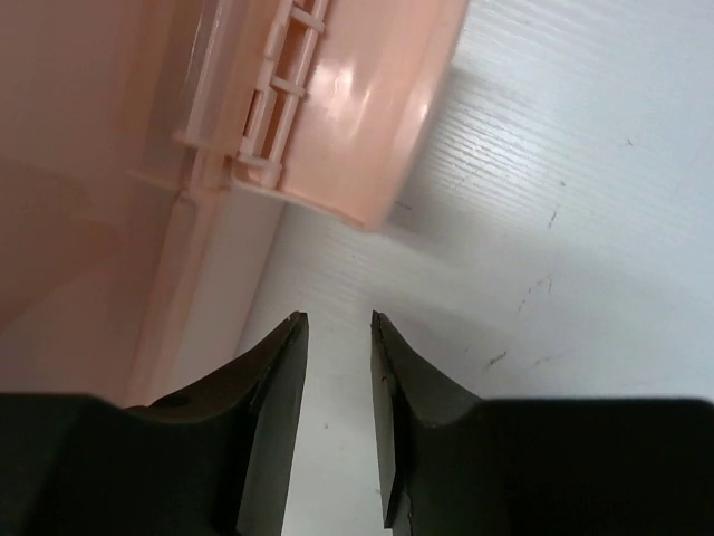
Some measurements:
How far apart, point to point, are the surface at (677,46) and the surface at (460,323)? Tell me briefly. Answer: About 16.3 cm.
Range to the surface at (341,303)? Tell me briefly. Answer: I'd say 24.7 cm.
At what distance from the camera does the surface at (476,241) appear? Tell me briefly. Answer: The depth is 22.8 cm.
